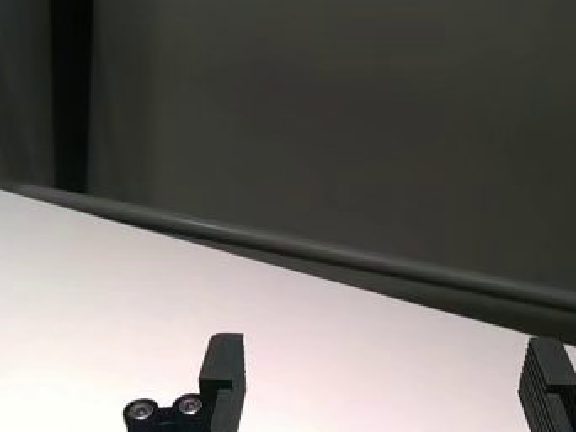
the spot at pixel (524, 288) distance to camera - 74.3 centimeters
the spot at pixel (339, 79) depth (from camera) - 84.3 centimeters
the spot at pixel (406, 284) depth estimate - 83.3 centimeters
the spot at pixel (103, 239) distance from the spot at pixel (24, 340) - 12.1 centimeters
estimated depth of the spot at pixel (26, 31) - 85.9 centimeters
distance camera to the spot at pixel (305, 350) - 35.8 centimeters
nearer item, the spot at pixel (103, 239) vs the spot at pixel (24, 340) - the spot at pixel (24, 340)
